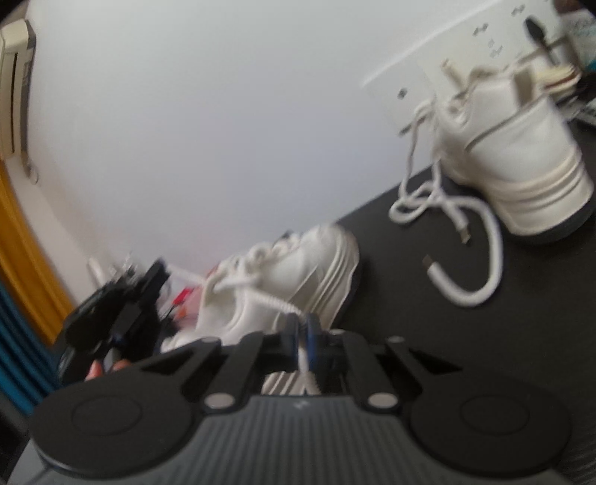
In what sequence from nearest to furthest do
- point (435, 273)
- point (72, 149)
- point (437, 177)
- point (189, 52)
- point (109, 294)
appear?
point (435, 273) < point (109, 294) < point (437, 177) < point (189, 52) < point (72, 149)

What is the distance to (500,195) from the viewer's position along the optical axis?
0.490 ft

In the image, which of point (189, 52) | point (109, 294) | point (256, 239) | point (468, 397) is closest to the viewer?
point (468, 397)

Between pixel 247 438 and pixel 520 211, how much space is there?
7.29 inches

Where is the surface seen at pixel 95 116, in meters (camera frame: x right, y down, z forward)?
(-0.615, -0.412, 0.585)

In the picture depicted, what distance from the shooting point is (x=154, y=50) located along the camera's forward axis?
40.8cm

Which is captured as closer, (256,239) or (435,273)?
(435,273)

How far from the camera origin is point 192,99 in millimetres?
462

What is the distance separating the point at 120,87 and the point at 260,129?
1.420ft

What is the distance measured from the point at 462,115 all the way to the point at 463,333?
0.143 metres

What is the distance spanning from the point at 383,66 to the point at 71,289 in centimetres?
159.8

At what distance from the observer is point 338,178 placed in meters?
0.464

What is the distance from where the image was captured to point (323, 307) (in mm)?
238

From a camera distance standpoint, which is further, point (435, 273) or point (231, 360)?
point (435, 273)

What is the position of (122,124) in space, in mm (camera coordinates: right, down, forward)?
(-471, -343, 567)

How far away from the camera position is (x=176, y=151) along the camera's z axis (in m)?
0.557

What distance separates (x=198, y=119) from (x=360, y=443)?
581 millimetres

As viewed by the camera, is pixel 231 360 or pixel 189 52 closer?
pixel 231 360

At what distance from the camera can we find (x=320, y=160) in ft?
1.494

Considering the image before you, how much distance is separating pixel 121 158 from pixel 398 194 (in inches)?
28.78

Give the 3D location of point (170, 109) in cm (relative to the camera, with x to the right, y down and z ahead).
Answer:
(-28.1, -31.3, 49.3)

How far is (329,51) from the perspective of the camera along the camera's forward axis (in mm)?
335

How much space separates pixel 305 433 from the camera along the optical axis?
0.046 meters
